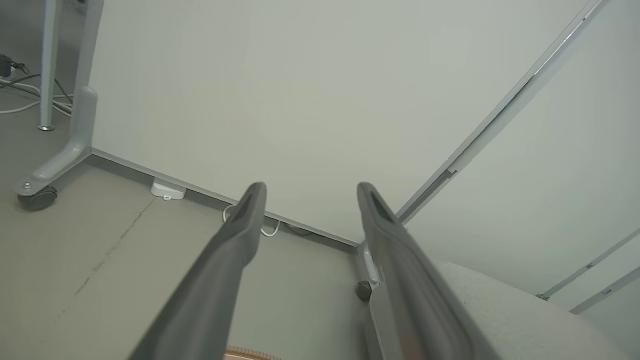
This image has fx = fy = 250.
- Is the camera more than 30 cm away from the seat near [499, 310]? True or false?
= true
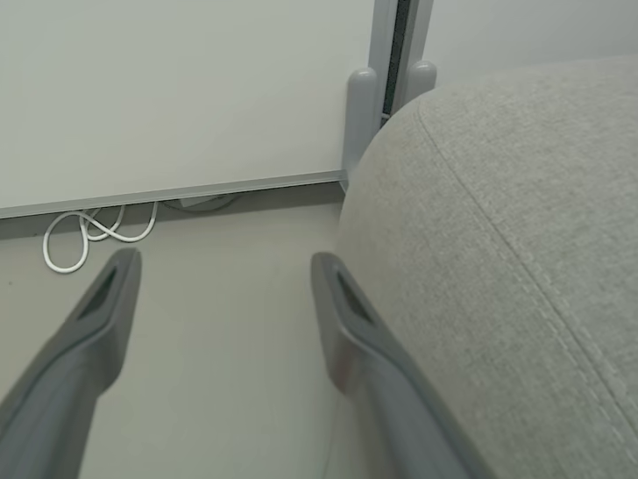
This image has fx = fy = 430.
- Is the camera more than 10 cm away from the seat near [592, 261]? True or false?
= true
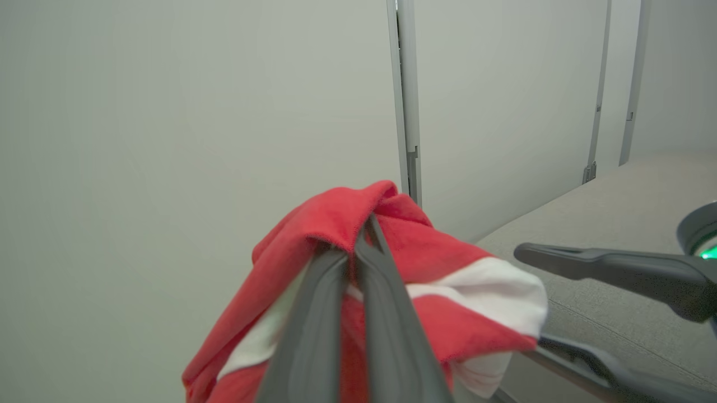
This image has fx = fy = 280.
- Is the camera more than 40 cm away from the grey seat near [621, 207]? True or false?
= true
